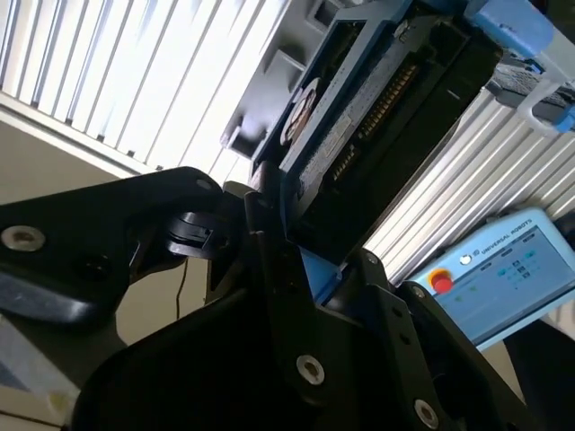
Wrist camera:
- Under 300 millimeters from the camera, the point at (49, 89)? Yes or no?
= no
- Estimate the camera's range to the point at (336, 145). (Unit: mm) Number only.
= 118
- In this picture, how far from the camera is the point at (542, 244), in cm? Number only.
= 52.4
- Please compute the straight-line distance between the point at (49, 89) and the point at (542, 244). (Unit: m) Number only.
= 0.699
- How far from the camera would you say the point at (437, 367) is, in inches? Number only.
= 3.9
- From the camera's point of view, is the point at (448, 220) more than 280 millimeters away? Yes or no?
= yes
